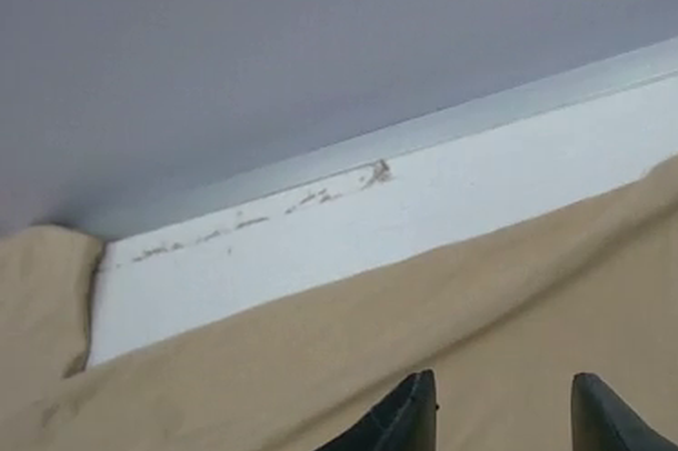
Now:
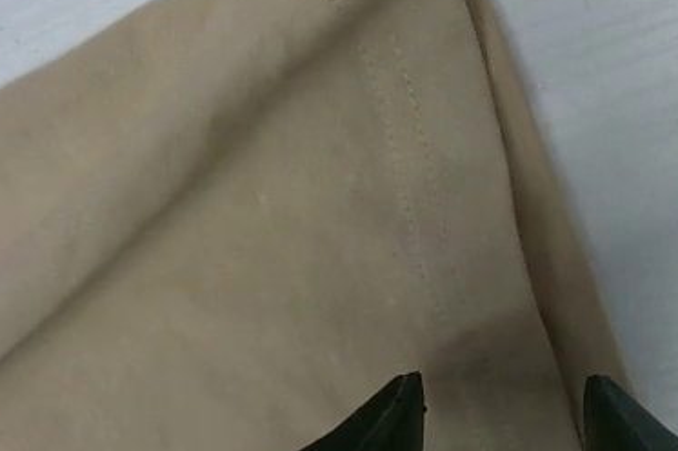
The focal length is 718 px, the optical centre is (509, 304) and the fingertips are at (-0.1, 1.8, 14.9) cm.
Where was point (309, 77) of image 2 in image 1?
[647, 232]
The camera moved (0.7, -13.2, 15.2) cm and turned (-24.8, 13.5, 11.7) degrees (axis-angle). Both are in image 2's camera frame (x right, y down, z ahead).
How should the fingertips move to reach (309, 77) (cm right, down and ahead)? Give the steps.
In image 1: (647, 232)
Lens distortion: small
With the camera's turn undone = (647, 232) rotated by (24.8, -13.5, -11.7) degrees = (427, -128)
Shift in y = -128 - 77 = -205 px
Pixels from centre = -128 - 304 = -432 px
Depth = (focal length * move down - pixels from centre * move ahead) / shift = (718 * (-13.2) - (-432) * 15.2) / (-205) = (-9477.6 - (-6566.4)) / (-205) = -2911.2 / (-205) = 14.2 cm
Right of the camera = (x - centre x) * depth / focal length = (309 - 509) * 14.2 / 718 = -4.0 cm
Down from the camera = (y - centre y) * depth / focal length = (77 - 304) * 14.2 / 718 = -4.5 cm
From the fingertips = (right, down, depth) - fingertips = (-4.0, -4.5, 14.2) - (-0.1, 1.8, 14.9) = (-3.9, -6.3, -0.7) cm
Between the fingers? no
